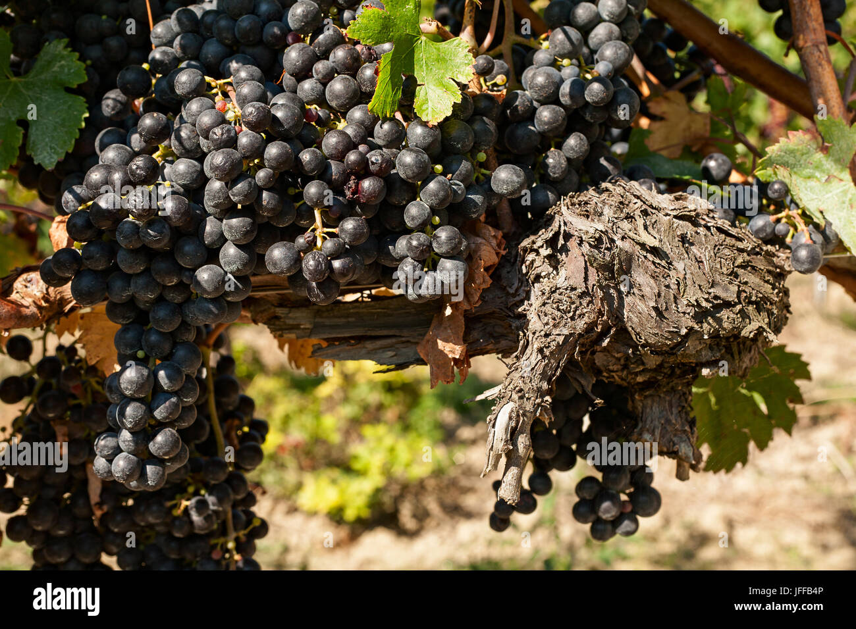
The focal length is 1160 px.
Prompt: Depth-wise, which is further back, the bunch of grapes at (584, 444) or pixel (454, 141)?
A. pixel (454, 141)
B. the bunch of grapes at (584, 444)
Response: B.

Prompt: distance from the grape leaf at (747, 407) to the yellowing leaf at (439, 76)?
A. 29.4cm
B. 19.0cm
Response: A.

Prompt: Is distance camera to the peeling bark at (634, 313) smaller than 130cm?
A. Yes
B. No
Response: A.

Prompt: What's the camera's distance to the dried brown leaf at (451, 315)?
A. 155.0cm
B. 92.0cm
C. 54.6cm
D. 261.2cm
Response: C.

